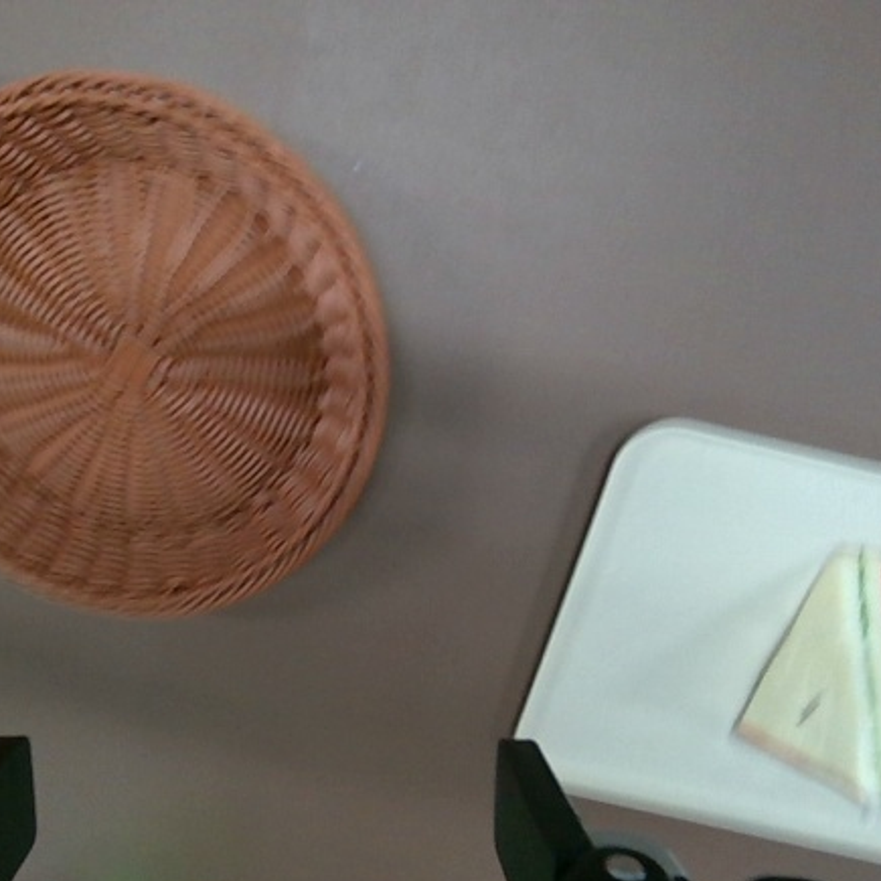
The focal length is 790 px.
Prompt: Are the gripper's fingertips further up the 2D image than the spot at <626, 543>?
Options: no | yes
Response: no

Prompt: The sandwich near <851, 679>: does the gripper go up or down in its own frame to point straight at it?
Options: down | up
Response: down

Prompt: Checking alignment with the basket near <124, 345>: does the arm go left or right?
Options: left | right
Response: left

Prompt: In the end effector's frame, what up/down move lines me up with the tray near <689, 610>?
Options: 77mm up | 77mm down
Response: 77mm down

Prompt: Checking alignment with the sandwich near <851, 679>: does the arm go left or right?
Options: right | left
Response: right

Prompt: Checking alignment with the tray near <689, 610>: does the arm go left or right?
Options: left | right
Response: right

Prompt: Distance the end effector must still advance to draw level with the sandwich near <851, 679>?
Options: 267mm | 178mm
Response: 267mm

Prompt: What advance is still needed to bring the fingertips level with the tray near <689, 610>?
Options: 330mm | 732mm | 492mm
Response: 330mm

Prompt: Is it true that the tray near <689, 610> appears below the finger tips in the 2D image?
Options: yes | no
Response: no

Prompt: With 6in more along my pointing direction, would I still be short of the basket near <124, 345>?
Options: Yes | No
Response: Yes

